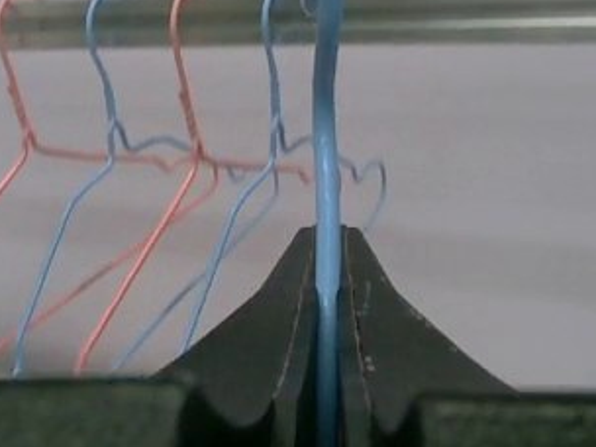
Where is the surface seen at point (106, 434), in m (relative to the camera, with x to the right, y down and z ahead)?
(-0.008, 0.009, 0.034)

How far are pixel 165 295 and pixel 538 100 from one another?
0.506 m

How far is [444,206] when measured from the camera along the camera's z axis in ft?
2.571

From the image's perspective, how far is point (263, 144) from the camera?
2.745 feet

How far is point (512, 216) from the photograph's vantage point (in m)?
0.757

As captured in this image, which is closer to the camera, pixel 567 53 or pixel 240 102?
pixel 567 53

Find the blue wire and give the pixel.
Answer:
(328, 71)

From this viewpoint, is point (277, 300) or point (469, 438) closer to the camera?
point (469, 438)

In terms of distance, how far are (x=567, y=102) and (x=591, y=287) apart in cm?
18.6

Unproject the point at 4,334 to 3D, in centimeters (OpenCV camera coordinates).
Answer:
(-40.8, 15.3, 110.1)

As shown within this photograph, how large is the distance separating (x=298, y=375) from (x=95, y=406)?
2.01 inches

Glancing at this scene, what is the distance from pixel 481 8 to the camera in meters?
0.368

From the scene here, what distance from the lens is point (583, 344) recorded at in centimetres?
77.0

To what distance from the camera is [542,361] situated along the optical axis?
0.793 meters

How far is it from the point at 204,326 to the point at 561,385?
422mm

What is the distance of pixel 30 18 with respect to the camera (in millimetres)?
463

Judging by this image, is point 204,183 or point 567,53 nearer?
point 567,53

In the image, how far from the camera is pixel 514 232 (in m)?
0.763
